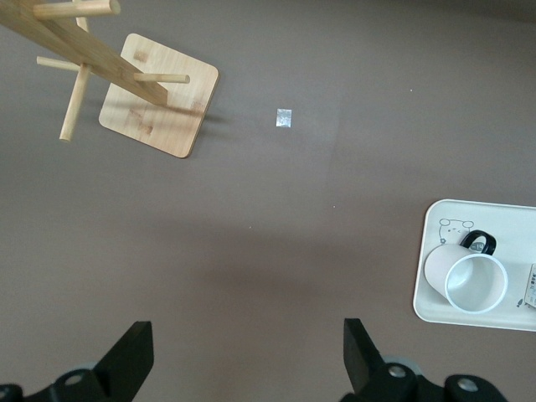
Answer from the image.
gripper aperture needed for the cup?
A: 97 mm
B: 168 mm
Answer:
A: 97 mm
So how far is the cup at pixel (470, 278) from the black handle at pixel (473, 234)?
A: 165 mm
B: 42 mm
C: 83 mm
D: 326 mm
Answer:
C: 83 mm
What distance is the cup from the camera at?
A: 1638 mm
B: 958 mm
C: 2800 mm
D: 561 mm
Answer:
D: 561 mm
